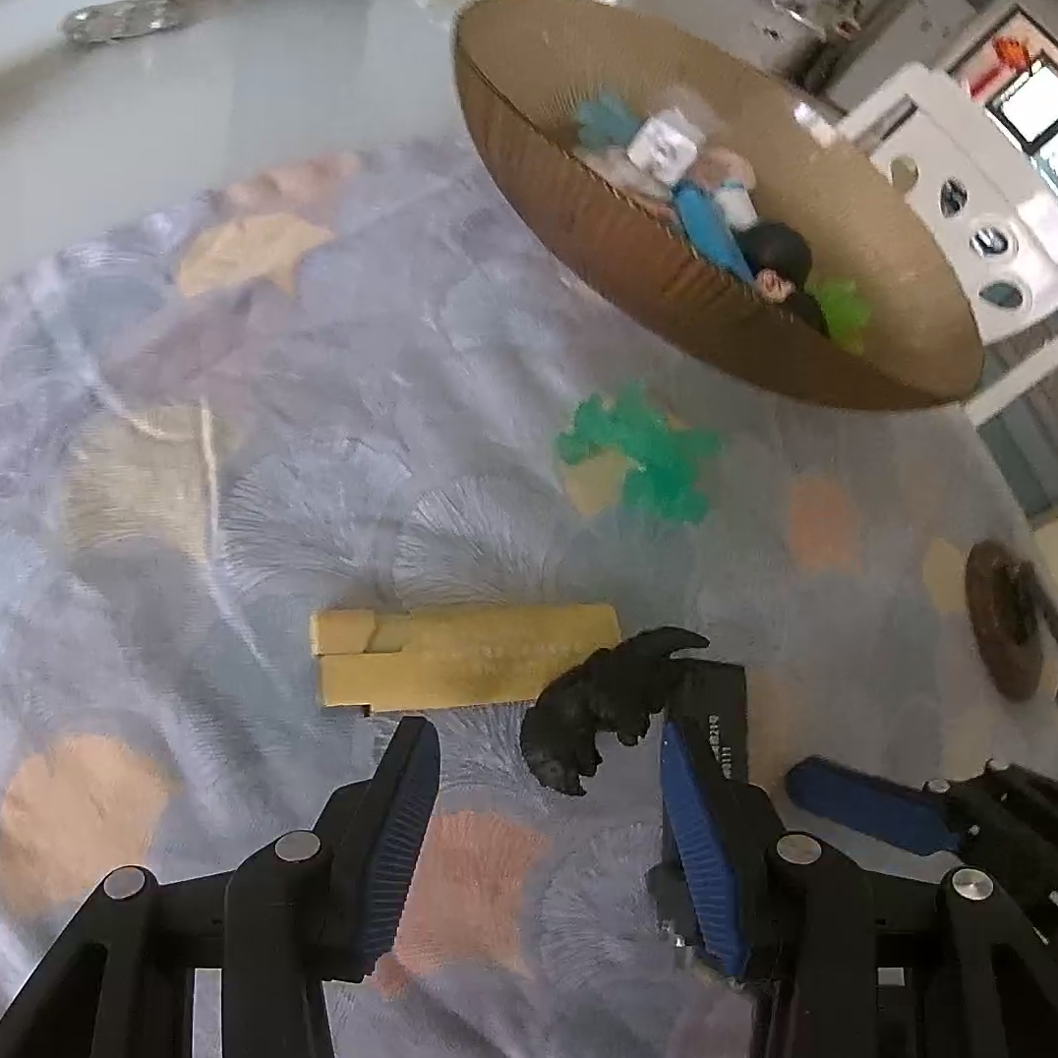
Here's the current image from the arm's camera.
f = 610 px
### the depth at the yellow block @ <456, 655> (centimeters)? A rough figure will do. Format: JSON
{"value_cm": 14}

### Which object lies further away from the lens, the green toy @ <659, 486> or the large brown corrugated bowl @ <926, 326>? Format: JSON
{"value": "large brown corrugated bowl"}

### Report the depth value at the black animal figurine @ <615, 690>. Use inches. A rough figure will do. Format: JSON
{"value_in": 5}

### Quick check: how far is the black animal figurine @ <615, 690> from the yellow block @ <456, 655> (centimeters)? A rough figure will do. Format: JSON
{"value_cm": 4}

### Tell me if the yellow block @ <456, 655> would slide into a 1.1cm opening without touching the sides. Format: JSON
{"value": false}

